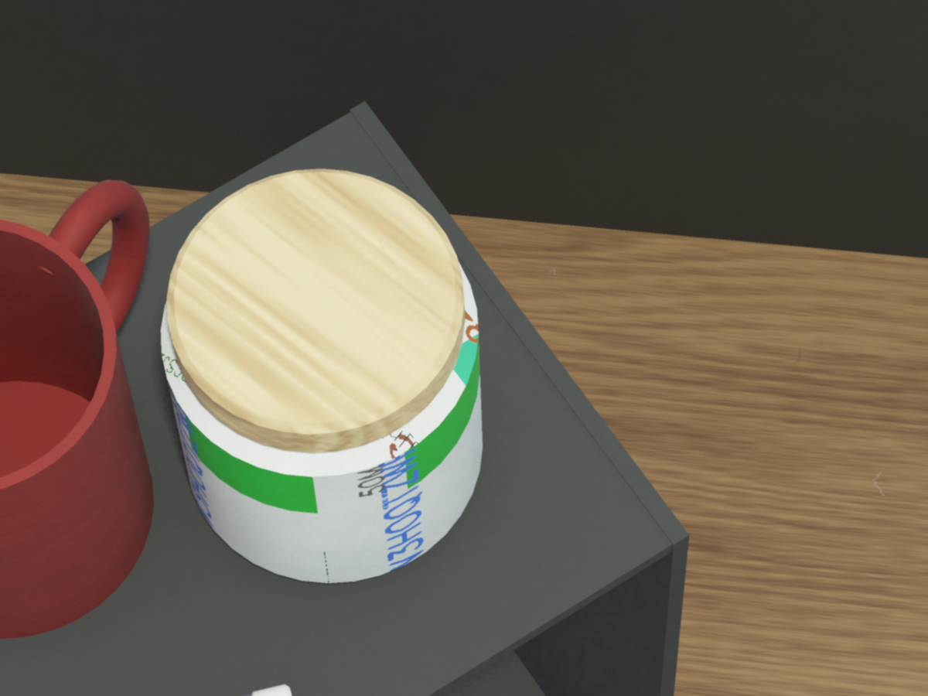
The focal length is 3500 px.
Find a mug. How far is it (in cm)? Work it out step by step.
Location: (45, 390)
Endpoints: (76, 198), (76, 619)
Span in pixels = 619 - 198 = 421 px
Physical span ≈ 11.5 cm
Distance from the camera = focal length × physical span / span in pixels = 3500 × 11.5 / 421 = 95.6 cm
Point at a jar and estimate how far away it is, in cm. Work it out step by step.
Location: (325, 375)
Endpoints: (174, 409), (478, 342)
Span in pixels = √((478 - 174)² + (409 - 342)²) = 311 px
Physical span ≈ 7.8 cm
Distance from the camera = focal length × physical span / span in pixels = 3500 × 7.8 / 311 = 87.8 cm
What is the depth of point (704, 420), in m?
1.232
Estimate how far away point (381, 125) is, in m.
0.994
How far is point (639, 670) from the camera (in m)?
1.044
